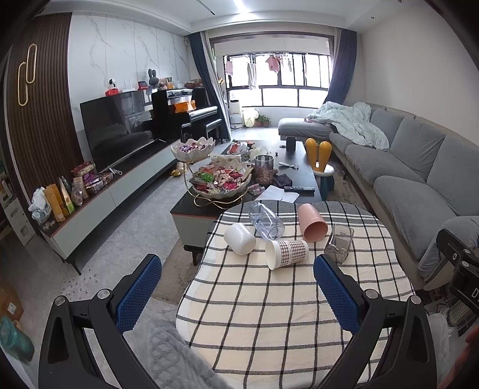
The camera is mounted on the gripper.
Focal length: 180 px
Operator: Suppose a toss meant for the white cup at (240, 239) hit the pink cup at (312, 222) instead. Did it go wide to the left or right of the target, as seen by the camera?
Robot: right
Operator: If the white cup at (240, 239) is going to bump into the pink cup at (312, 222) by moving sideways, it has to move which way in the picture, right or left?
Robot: right
